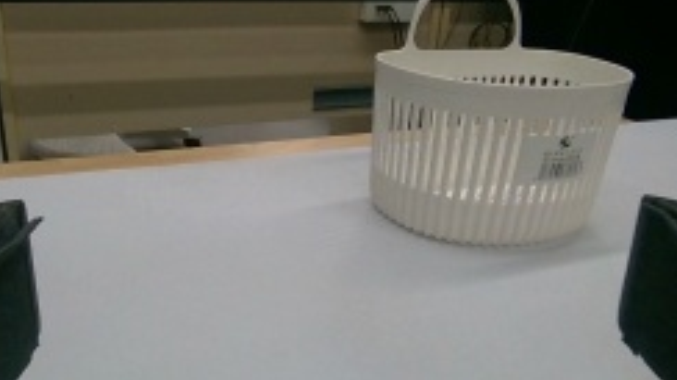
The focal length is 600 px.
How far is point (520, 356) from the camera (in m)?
0.27
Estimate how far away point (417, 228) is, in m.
0.38
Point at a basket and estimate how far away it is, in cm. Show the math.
Location: (498, 140)
Endpoints: (376, 76), (607, 153)
Apparent size = sqrt((607 - 376)^2 + (153 - 76)^2) = 243 px
Actual size: about 14.5 cm
Depth = focal length * actual size / apparent size = 600 * 14.5 / 243 = 35.8 cm
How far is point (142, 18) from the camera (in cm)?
142.2
